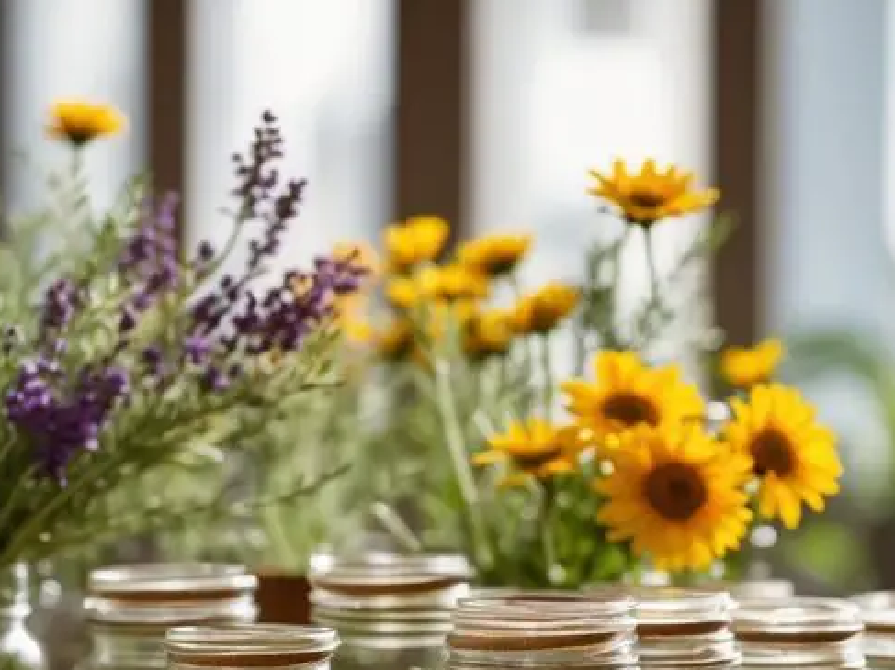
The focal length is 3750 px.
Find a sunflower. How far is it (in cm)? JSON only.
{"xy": [677, 496], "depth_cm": 150.7}
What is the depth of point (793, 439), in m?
1.527
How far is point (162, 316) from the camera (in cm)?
161.4
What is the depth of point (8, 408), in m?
1.515
